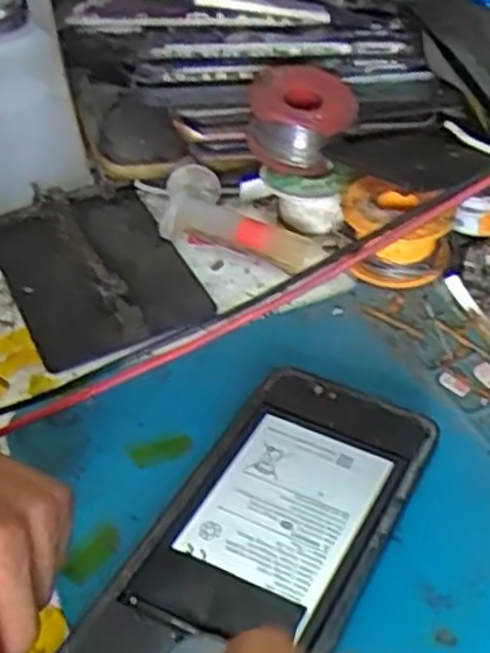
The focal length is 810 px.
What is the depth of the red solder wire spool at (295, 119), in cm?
40.9
